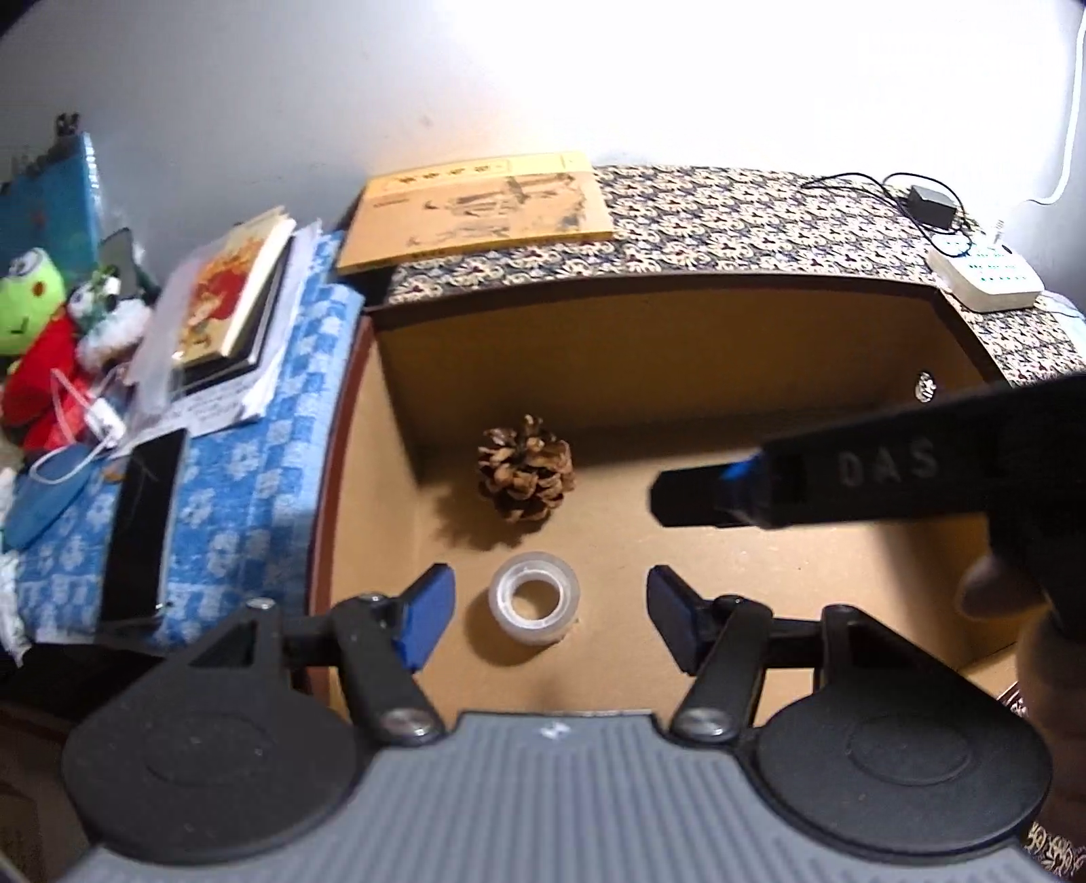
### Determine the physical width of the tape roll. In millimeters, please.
The tape roll has a width of 41 mm.

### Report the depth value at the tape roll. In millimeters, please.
The range from the camera to the tape roll is 232 mm.

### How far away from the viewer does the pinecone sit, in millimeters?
Looking through the camera, the pinecone is about 241 mm away.

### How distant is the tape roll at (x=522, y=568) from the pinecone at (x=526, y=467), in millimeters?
Straight-line distance, the pinecone at (x=526, y=467) to the tape roll at (x=522, y=568): 48 mm.

